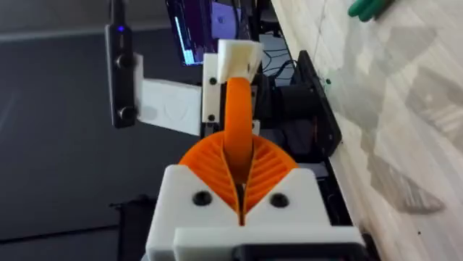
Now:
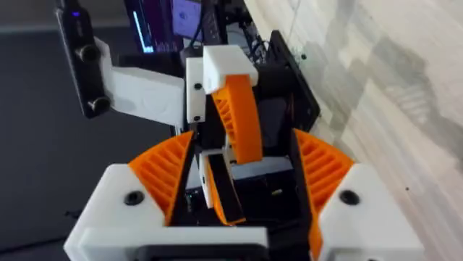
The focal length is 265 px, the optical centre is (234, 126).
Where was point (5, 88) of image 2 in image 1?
[62, 86]
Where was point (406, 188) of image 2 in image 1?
[418, 232]
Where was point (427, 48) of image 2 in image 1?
[442, 97]
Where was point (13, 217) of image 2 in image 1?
[65, 203]
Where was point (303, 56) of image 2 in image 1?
[328, 81]
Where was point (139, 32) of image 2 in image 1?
[179, 36]
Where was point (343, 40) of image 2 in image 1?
[365, 73]
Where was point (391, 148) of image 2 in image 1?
[406, 188]
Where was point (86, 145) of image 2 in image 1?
[129, 141]
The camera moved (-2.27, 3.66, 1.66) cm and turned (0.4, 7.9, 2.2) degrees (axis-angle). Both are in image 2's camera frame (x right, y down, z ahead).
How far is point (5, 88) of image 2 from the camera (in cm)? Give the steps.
In image 1: (62, 86)
Lens distortion: small
Corrected for the turn = (62, 86) rotated by (-0.4, -7.9, -2.2) degrees = (3, 92)
Parallax in y = 92 - 88 = 4 px, too small to triangulate
Estimated depth ≈ 259.5 cm
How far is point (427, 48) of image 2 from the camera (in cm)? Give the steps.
In image 1: (442, 97)
Lens distortion: small
Corrected for the turn = (442, 97) rotated by (-0.4, -7.9, -2.2) degrees = (387, 95)
Parallax in y = 95 - 48 = 47 px
Pixels from centre = 95 - 126 = -31 px
Depth = (focal length * move down - pixels from centre * move ahead) / parallax = (265 * 3.66 - (-31) * 1.66) / 47 = (969.9 - (-51.46)) / 47 = 1021.36 / 47 = 21.7 cm
